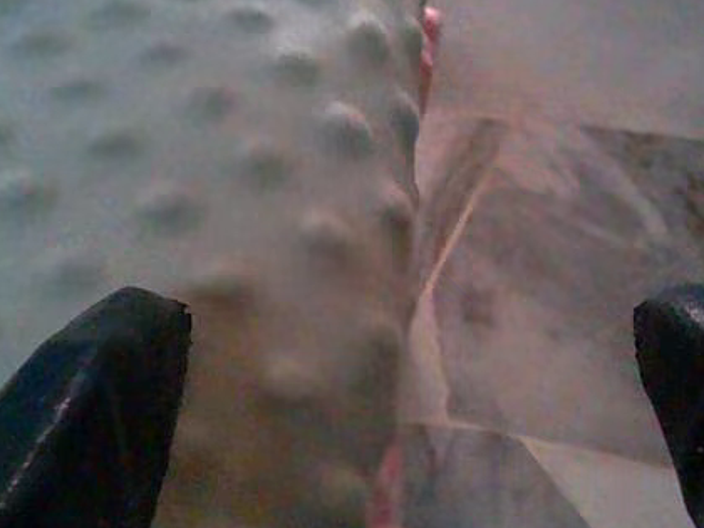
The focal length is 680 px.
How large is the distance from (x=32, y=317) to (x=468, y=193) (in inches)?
21.76

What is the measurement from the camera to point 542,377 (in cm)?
52.6

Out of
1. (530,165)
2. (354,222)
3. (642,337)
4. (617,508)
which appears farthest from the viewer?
(530,165)

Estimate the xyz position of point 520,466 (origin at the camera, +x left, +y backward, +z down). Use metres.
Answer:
(-0.123, -0.494, 0.147)

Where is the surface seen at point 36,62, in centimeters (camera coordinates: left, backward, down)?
(6.0, -13.3, -3.8)

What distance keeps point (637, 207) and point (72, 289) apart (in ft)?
1.880

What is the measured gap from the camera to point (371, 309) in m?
0.117

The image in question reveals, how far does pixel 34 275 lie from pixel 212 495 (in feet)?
0.145

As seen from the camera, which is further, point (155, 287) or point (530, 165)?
point (530, 165)

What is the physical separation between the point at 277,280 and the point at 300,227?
0.037ft

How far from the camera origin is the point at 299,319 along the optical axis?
11.2 centimetres

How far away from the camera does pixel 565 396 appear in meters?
0.516

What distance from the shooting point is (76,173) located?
0.389 feet

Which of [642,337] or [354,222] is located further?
[354,222]

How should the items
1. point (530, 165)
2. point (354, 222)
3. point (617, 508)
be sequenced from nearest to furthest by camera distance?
1. point (354, 222)
2. point (617, 508)
3. point (530, 165)

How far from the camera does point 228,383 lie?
0.340 feet

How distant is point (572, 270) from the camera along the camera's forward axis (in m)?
0.573

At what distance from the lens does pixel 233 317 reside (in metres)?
0.109

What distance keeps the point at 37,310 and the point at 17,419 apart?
4.3cm

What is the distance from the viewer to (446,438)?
1.673 ft

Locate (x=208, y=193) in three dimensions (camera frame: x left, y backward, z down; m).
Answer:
(0.024, -0.119, -0.012)
